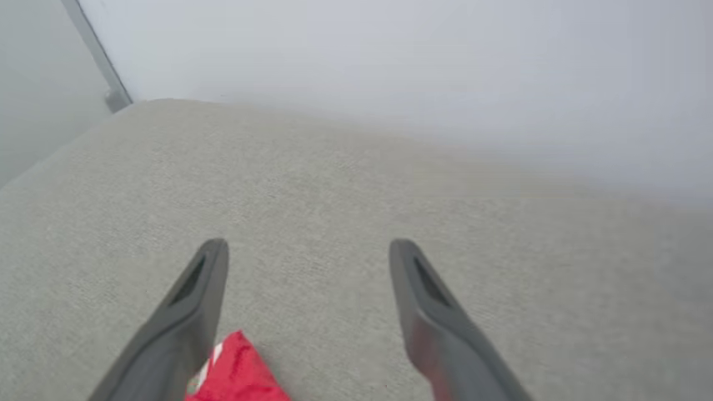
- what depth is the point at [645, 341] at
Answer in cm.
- Roughly 25.9 cm from the viewpoint.
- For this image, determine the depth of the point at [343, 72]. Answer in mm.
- Looks like 614 mm.
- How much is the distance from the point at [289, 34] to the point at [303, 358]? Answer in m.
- Somewhere around 0.505 m.
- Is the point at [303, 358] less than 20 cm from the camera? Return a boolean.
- false
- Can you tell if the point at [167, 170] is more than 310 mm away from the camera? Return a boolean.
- true
